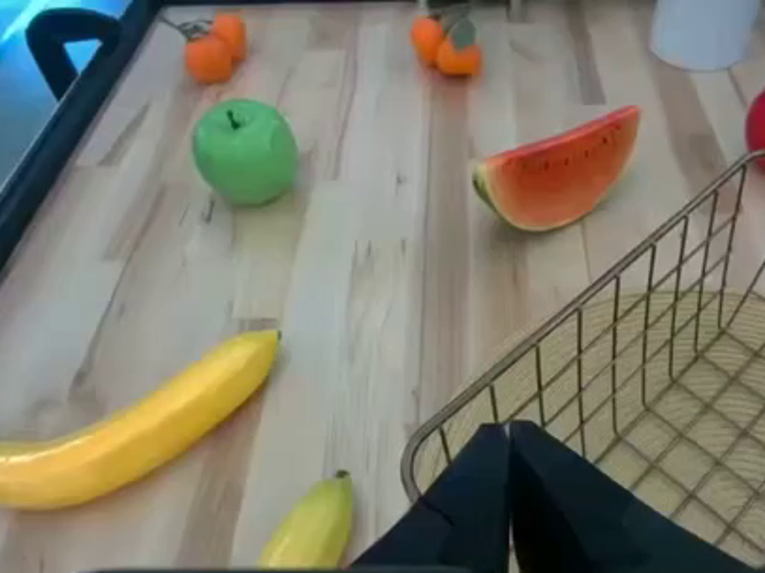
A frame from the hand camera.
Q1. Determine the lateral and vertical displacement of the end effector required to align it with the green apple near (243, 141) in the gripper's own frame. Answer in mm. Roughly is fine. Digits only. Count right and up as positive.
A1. -164, 43

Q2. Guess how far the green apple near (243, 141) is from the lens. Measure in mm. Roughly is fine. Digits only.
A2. 452

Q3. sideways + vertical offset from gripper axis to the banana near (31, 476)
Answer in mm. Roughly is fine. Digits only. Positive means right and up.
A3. -239, -125

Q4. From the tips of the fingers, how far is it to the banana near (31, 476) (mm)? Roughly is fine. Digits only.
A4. 329

